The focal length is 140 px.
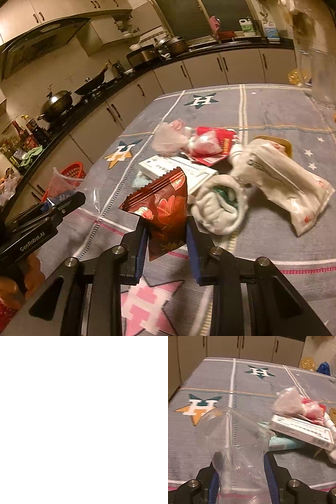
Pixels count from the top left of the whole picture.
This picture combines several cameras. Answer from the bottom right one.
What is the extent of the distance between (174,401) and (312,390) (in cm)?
40.0

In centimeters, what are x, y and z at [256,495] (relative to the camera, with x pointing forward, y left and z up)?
(11.4, -0.5, -6.7)

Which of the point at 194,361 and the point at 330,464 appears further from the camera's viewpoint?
the point at 194,361

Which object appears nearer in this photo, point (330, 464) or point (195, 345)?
point (330, 464)

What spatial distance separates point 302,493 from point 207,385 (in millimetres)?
340

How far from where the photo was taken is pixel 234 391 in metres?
0.342

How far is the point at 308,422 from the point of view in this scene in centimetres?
24.7

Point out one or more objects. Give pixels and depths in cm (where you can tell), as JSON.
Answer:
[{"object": "clear plastic cup", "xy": [231, 441]}, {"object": "white box", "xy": [303, 429], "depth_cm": 21.5}, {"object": "grey tablecloth", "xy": [208, 376], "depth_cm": 38.8}, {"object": "crumpled clear bag", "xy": [288, 402]}]

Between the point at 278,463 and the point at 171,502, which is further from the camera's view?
the point at 278,463

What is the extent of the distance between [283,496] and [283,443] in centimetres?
14.4

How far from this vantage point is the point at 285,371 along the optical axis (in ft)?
1.705

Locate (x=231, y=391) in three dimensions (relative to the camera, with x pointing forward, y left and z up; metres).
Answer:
(0.340, 0.050, 0.069)

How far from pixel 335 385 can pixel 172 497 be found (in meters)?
0.629

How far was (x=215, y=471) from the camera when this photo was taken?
92 millimetres

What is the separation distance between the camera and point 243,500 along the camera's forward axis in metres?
0.110

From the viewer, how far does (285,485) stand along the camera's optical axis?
3.10 inches

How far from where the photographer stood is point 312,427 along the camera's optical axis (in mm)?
231

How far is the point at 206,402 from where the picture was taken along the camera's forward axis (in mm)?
292
